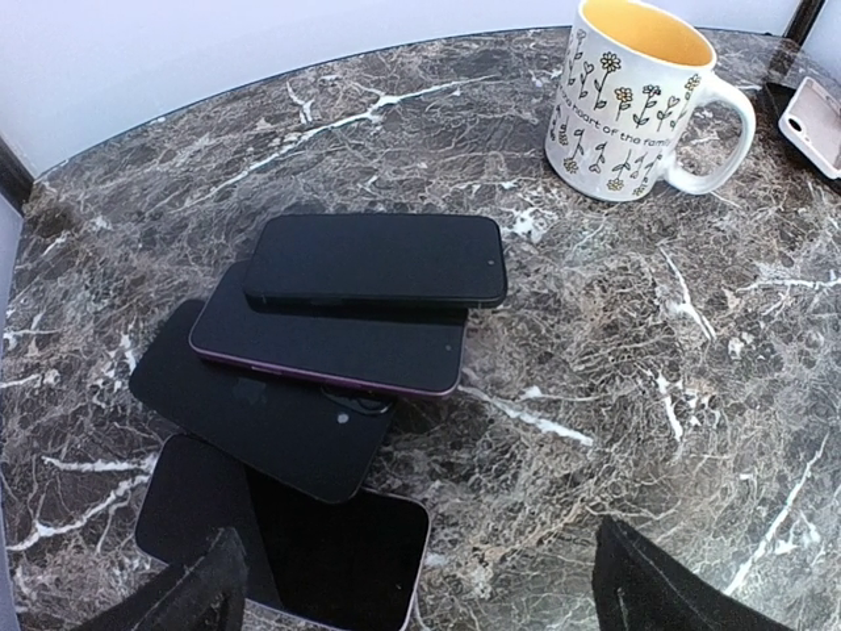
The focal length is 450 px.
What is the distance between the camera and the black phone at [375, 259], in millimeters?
About 250 mm
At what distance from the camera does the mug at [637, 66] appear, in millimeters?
About 188 mm
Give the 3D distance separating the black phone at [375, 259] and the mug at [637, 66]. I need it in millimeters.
About 180 mm
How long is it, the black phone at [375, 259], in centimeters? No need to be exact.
About 14 cm
